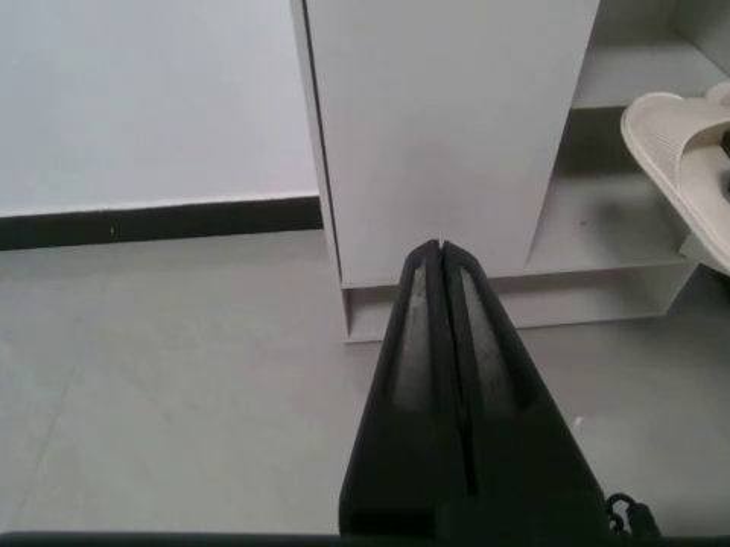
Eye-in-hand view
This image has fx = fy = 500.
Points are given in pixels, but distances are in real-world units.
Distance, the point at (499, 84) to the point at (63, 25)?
46.1cm
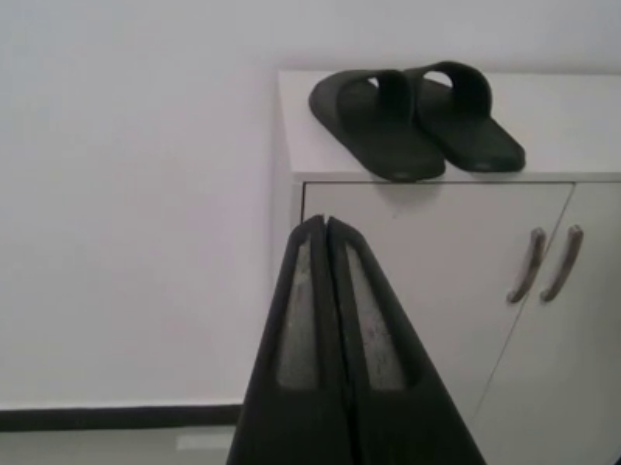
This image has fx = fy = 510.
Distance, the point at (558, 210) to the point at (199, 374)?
58.1cm
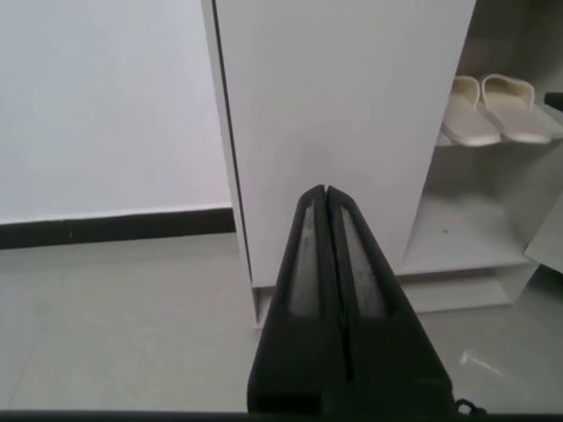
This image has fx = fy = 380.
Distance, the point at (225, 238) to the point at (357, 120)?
40.8cm
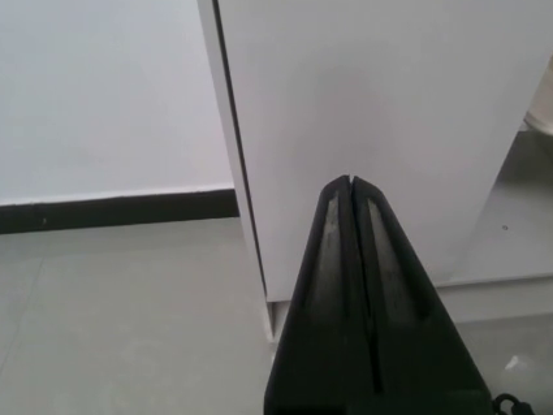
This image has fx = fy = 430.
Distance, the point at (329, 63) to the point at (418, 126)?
7.9cm
